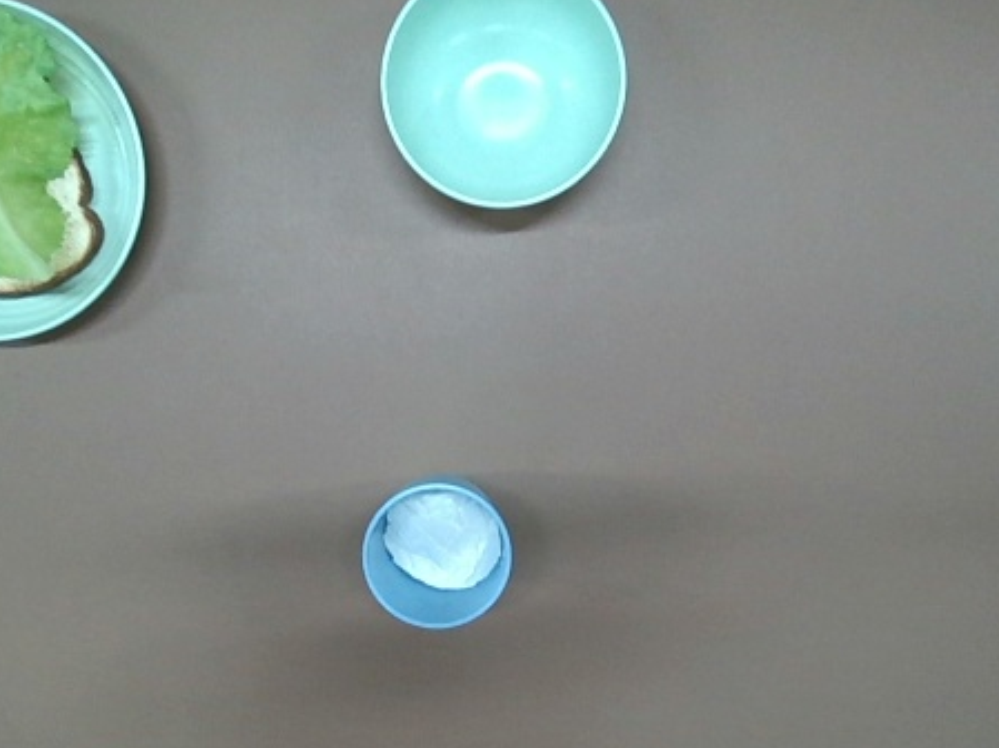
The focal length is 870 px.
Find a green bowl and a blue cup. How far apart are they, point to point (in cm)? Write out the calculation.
Green bowl: pixel (503, 56), depth ≈ 50.7 cm
Blue cup: pixel (386, 577), depth ≈ 52.1 cm
Gap across the image ≈ 31.7 cm
Depth gap = 52.1 − 50.7 = 1.4 cm
Straight-line distance = √(gap across the image² + depth gap²) = √(31.7² + 1.4²) = 31.7 cm
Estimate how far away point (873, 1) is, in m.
0.512
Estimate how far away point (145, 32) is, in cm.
51.6
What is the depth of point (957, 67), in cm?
51.7
